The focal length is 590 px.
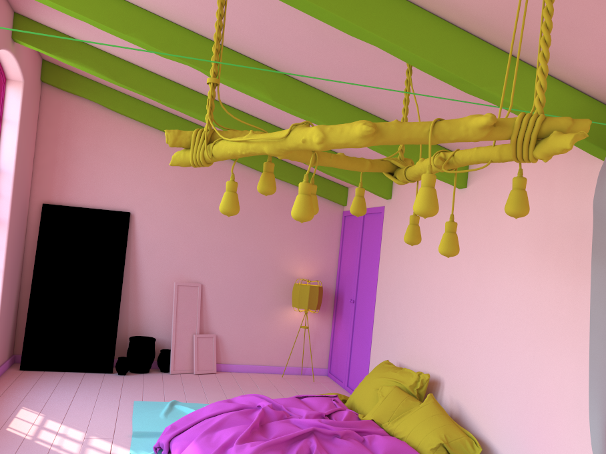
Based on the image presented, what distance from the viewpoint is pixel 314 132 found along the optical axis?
8.15ft

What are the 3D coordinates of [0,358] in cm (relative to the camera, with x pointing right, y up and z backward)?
(-372, -162, -727)

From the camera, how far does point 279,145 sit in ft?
8.63

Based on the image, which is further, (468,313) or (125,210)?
(125,210)

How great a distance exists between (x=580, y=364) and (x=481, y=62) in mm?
2116

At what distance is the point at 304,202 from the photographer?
101 inches

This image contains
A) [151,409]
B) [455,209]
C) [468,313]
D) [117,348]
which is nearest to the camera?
[468,313]

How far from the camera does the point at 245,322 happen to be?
8829 mm

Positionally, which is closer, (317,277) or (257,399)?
(257,399)

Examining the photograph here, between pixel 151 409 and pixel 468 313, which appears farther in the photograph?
pixel 151 409

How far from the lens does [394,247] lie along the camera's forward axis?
717 cm

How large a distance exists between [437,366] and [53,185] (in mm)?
5662

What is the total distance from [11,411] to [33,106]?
12.9 ft

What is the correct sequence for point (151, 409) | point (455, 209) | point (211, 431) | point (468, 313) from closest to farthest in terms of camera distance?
point (211, 431) → point (468, 313) → point (455, 209) → point (151, 409)

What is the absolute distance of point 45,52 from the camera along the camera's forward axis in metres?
6.46

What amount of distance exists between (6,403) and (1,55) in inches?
148

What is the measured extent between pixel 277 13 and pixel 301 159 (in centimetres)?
143

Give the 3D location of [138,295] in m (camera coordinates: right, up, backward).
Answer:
(-2.35, -0.97, -8.45)

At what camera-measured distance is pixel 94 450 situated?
200 inches

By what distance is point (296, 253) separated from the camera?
9038mm

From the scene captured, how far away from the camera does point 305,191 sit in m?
2.57

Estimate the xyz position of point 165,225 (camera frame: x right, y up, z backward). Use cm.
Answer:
(-199, 2, -855)

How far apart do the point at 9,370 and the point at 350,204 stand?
17.0 feet
